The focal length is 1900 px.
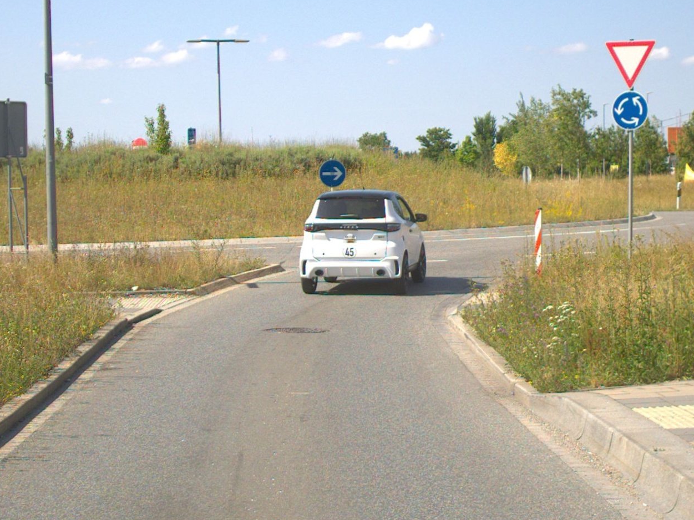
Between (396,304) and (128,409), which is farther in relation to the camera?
(396,304)

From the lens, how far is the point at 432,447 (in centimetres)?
1240

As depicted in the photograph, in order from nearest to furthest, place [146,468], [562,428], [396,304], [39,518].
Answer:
[39,518], [146,468], [562,428], [396,304]

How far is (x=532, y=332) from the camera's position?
17.2m

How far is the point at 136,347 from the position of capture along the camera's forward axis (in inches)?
763

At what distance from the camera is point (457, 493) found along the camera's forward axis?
10487 millimetres

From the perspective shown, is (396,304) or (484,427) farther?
(396,304)

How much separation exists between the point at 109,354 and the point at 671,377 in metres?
6.31

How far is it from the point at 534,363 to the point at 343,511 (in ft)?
22.1

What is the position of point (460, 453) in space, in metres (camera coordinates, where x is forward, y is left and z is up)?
(12.05, -0.72, -1.22)

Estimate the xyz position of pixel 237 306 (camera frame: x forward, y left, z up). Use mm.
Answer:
(24995, 1439, -615)

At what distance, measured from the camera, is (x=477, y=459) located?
1168cm

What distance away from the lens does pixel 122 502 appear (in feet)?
32.5

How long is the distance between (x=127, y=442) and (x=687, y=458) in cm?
398

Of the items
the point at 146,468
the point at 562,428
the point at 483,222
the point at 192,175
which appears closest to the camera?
the point at 146,468

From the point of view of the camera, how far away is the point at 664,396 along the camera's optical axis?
1350cm

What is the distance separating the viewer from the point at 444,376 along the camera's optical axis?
1716 centimetres

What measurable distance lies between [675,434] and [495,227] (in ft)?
98.1

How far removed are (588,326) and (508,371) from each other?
55.4 inches

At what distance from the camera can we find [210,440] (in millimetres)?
12501

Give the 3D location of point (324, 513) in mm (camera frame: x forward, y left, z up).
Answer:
(9697, 116, -1286)

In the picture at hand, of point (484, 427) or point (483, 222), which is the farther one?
point (483, 222)

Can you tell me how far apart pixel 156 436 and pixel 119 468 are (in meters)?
1.46
